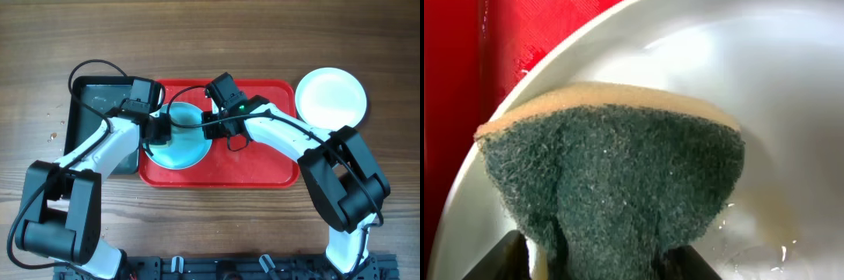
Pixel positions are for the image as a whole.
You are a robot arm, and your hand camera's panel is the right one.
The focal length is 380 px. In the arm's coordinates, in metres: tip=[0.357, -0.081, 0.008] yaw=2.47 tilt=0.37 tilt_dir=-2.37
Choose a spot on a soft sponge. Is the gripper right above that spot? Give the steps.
Soft sponge: at (611, 175)
Where the gripper would land: (591, 250)
Gap right in the picture ≈ 0.005 m
Gap up in the picture ≈ 0.022 m
Picture right, in the arm's axes = (cos(yaw), sin(yaw)) = (cos(2.47), sin(2.47)) = (-0.783, 0.622)
Picture up, in the arm's axes = (-sin(yaw), cos(yaw)) = (-0.622, -0.783)
Move = gap right * picture right + gap up * picture up = 0.005 * (-0.783, 0.622) + 0.022 * (-0.622, -0.783) = (-0.018, -0.014) m
Target = tip + move = (0.357, -0.081) + (-0.018, -0.014) = (0.339, -0.095) m
Length of the move = sqrt((-0.018)^2 + (-0.014)^2) = 0.023 m
Lined up (within 0.02 m)? 0.023 >= 0.02, so no
